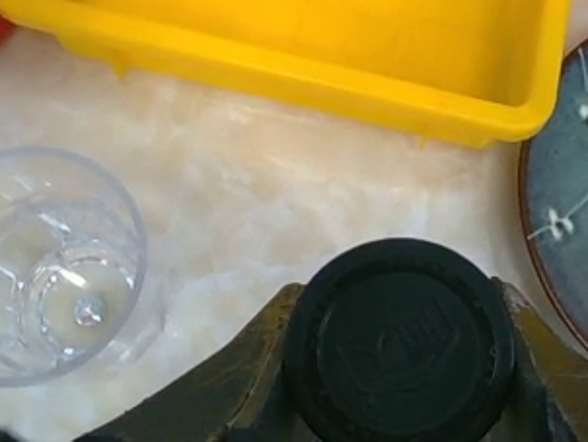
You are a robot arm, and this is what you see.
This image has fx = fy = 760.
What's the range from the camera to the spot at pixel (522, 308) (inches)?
4.9 in.

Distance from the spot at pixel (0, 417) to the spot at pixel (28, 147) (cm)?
12.3 cm.

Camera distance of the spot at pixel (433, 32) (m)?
0.392 m.

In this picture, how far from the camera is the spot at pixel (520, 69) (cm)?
34.1 cm.

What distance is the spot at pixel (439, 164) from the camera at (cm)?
37.2 cm.

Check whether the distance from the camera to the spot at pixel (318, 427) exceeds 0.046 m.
Yes.

